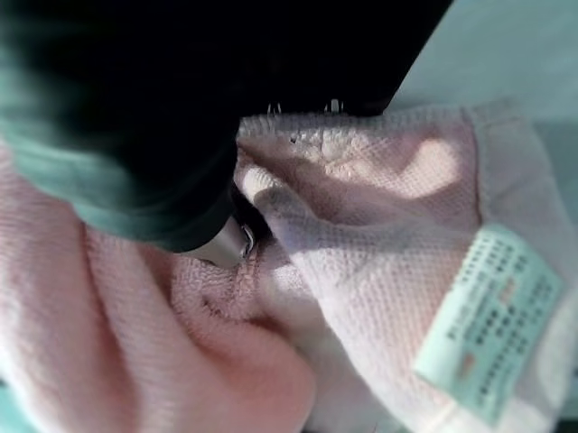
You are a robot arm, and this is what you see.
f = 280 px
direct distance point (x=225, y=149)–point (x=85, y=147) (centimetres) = 3.4
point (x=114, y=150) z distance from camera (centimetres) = 6.1
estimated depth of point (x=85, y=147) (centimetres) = 5.9
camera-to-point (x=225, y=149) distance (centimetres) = 8.1
